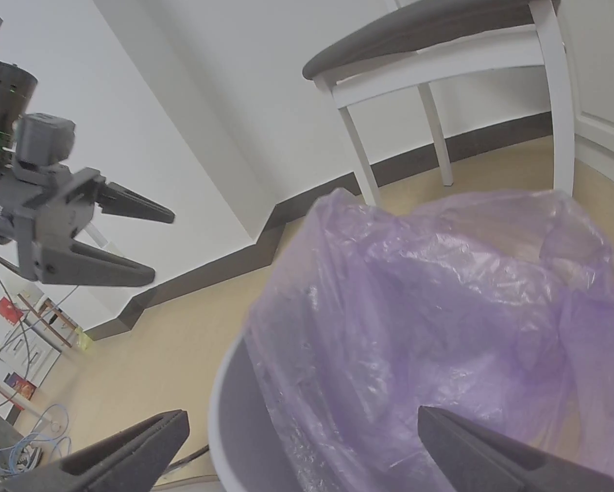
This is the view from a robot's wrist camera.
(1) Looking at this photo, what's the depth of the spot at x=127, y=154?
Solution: around 67.0 cm
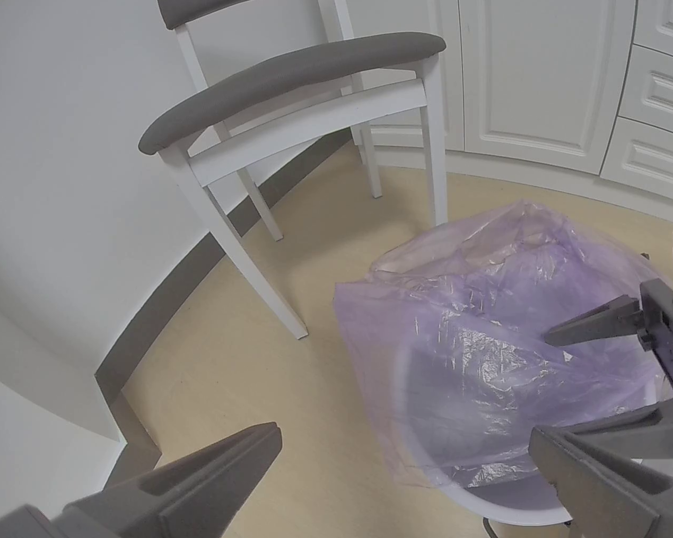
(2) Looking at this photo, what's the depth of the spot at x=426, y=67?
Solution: around 30.0 cm
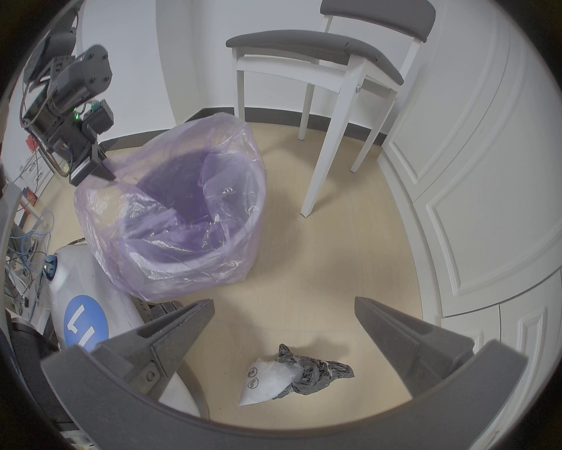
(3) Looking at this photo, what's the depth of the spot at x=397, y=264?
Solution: around 41.8 cm
